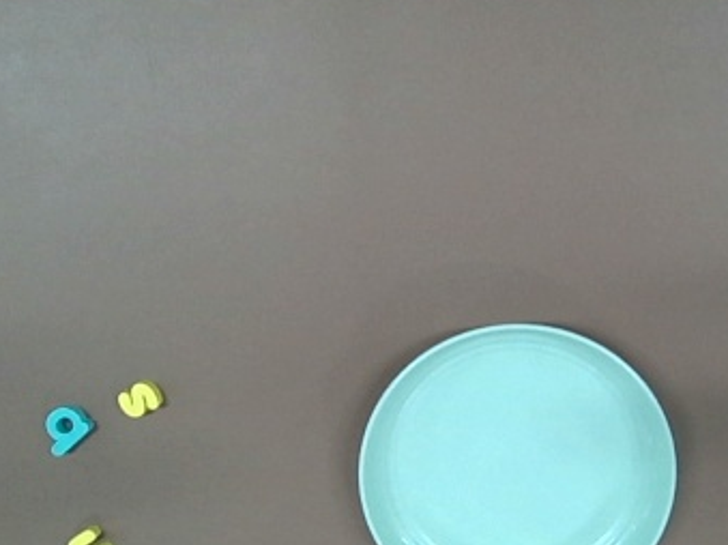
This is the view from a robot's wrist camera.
Tell me the distance between the camera and the point at (668, 69). Reply in plain English.
Depth: 477 mm.

The point at (668, 69) and the point at (458, 503): distance? Reply in plain English.
Roughly 301 mm in a straight line.

What depth would a depth sensor at the camera report for the point at (50, 39)? Reply in plain English.
528 mm from the camera.

Please give distance of the point at (430, 1) from the point at (50, 39). Reply in plain English.
Straight line: 228 mm.

What's the range from the camera to the point at (409, 213)? Reply in plain English.
512 mm from the camera.

Please tell me the depth of the point at (430, 1) as seen from the camera. Reply in plain English.
About 491 mm.

What's the distance from my viewpoint to the point at (213, 161)? Reply in plain English.
Estimated at 525 mm.

